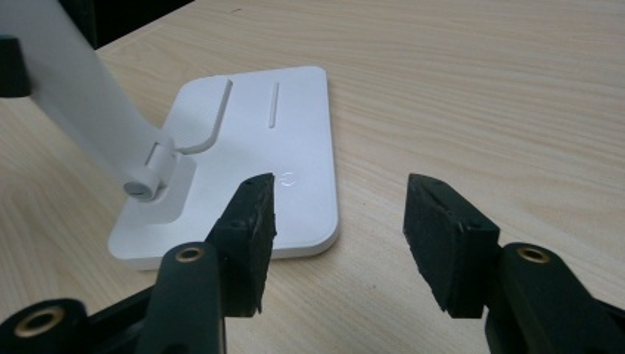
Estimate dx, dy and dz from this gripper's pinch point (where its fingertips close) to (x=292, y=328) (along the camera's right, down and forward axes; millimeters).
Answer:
(-17, 59, 27)

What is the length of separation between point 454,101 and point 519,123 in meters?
0.044

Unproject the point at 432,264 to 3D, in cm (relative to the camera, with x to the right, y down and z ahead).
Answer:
(3.1, 2.2, 8.1)

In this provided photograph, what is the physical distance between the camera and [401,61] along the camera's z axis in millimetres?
272

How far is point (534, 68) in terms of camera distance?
235 mm

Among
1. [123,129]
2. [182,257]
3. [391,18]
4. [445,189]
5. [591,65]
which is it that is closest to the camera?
[182,257]

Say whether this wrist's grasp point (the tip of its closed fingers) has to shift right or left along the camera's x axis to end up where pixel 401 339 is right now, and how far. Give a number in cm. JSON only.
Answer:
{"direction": "right", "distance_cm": 2.7}

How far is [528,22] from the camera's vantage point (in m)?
0.281

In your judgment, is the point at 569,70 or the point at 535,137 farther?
the point at 569,70

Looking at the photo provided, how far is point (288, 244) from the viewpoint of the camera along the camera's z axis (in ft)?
0.508

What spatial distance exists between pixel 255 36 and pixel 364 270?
30.0 centimetres

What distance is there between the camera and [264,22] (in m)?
0.378

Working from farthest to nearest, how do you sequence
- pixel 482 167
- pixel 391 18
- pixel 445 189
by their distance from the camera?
pixel 391 18 → pixel 482 167 → pixel 445 189

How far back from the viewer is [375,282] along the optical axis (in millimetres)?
147

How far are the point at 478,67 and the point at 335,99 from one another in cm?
11.4

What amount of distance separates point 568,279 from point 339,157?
153 millimetres

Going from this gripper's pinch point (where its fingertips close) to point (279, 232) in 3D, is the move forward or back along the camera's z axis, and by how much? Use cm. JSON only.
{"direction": "forward", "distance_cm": 4.8}

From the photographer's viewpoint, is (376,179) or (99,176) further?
(99,176)

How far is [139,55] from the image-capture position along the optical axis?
373 millimetres

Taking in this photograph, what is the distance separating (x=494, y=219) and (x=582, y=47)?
0.610ft

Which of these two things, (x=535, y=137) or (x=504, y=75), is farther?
(x=504, y=75)

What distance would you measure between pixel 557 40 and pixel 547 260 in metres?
0.273

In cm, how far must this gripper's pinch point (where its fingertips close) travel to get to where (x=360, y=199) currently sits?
7.0

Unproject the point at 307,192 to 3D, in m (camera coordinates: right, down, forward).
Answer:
(-0.002, 0.009, 0.172)

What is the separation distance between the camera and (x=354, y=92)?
252 mm

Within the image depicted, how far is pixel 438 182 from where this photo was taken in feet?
0.301

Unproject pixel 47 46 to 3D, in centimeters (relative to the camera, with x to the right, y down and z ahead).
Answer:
(-9.6, -4.7, 11.6)
